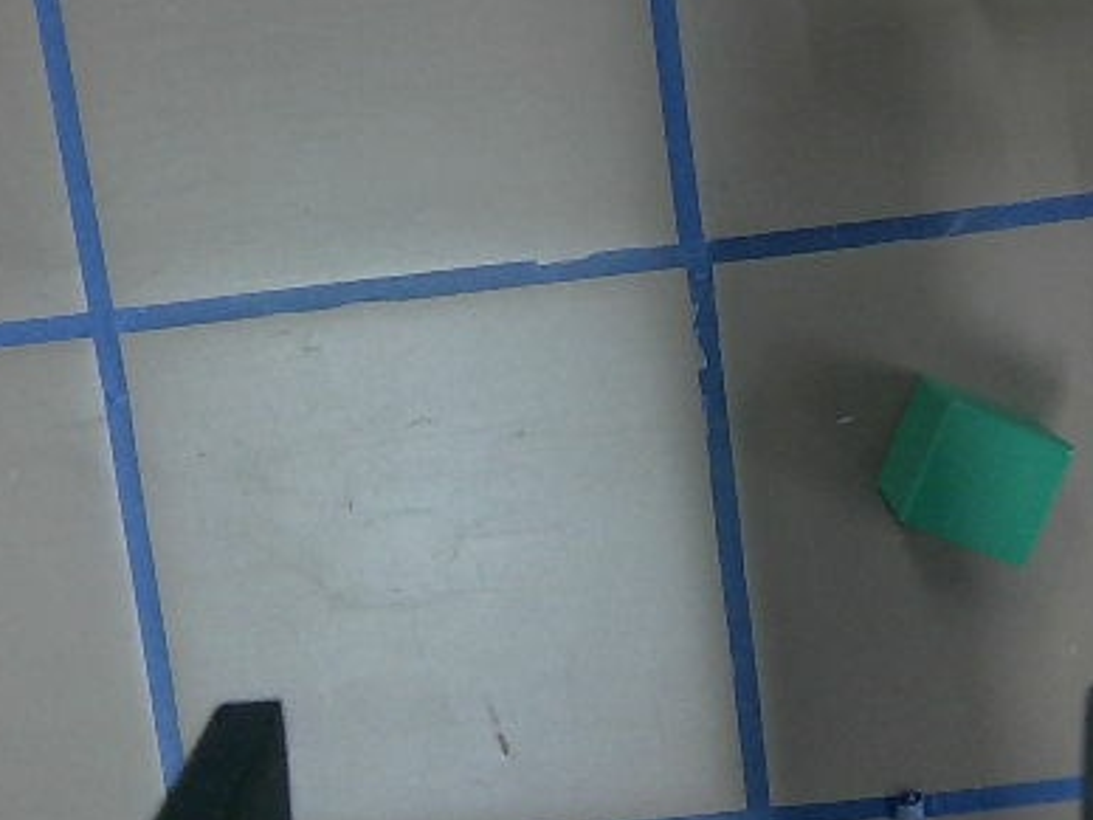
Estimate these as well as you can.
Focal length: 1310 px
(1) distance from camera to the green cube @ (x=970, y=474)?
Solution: 47.4 centimeters
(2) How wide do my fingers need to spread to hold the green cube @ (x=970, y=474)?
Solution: 6.2 centimeters
